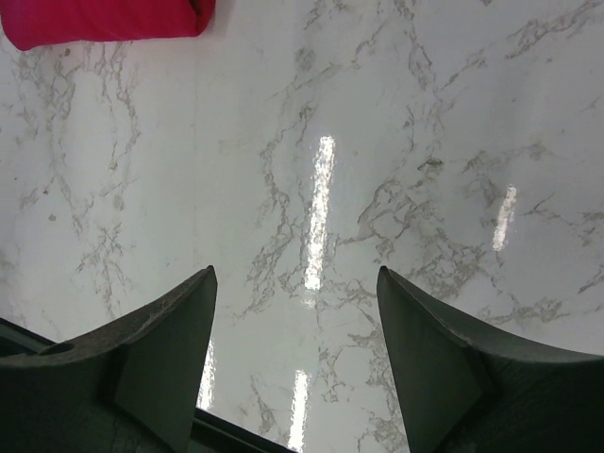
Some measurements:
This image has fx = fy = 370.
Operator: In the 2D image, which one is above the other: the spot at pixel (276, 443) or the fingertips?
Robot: The fingertips appear above the spot at pixel (276, 443) in the 2D image.
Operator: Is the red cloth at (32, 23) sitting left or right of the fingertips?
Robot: Should be left.
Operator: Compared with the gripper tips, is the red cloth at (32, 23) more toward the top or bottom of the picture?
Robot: The red cloth at (32, 23) is closer to the top edge than the gripper tips.
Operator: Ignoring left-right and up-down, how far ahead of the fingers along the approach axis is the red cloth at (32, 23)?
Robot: Roughly 201 mm.
